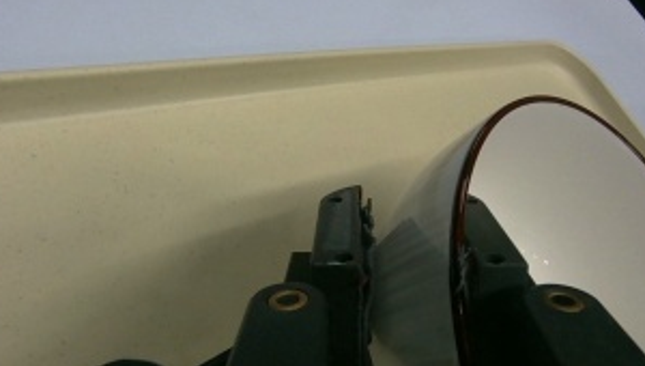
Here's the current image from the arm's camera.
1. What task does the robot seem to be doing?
It seems to be picking up or putting down a bowl by its rim.
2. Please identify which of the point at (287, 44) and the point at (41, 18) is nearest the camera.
The point at (41, 18)
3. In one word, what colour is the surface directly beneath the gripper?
beige
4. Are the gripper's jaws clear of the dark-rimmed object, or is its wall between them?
its wall is between them
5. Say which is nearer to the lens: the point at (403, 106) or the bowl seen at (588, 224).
The bowl seen at (588, 224)
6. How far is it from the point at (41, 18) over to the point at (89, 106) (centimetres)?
About 4.3 cm
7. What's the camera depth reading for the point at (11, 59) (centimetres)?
About 14.4 cm
